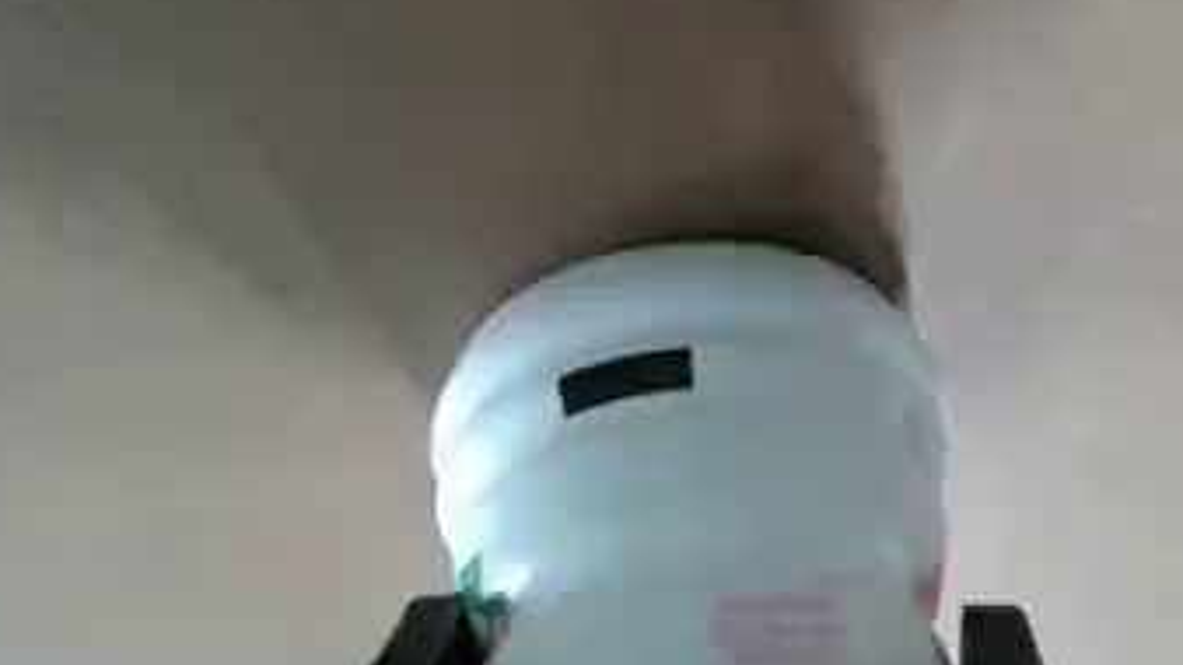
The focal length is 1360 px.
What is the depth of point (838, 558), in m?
0.132
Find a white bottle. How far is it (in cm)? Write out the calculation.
Position in the image: (694, 435)
Endpoints: (491, 642), (932, 642)
Apparent span = 932 - 491 = 441 px
Real span ~ 4.3 cm
Distance from the camera = focal length * real span / apparent span = 1360 * 4.3 / 441 = 13.3 cm
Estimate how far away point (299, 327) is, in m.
0.157
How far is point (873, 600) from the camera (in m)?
0.131
